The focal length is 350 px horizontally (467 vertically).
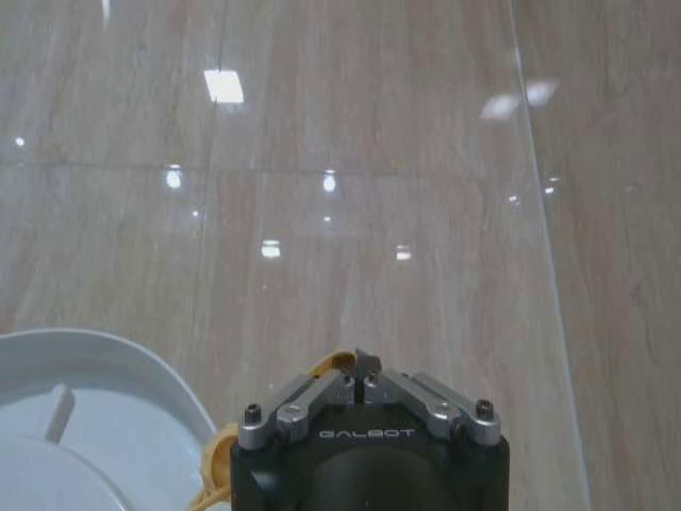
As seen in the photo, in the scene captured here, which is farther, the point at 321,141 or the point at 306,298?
the point at 321,141

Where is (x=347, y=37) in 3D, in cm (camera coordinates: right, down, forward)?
(1.4, -39.5, 80.4)

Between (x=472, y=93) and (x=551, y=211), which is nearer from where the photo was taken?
(x=551, y=211)

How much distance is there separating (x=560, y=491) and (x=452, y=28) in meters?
0.769

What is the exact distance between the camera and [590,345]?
0.595 m

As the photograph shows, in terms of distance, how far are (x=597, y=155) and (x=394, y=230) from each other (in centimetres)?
37.1

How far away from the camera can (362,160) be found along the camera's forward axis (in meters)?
0.722

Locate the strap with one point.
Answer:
[218,452]

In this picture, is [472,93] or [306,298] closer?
[306,298]

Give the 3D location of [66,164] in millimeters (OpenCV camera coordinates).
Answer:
(-555, -148, 692)

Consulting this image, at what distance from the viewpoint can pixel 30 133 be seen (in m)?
0.708

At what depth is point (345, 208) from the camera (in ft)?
2.273

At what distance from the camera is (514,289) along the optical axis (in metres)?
0.674

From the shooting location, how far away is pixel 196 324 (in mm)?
617

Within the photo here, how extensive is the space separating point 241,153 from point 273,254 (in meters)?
0.183

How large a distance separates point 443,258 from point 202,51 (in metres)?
0.635

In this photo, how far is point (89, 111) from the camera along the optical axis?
72.9 centimetres

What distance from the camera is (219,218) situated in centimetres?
67.3
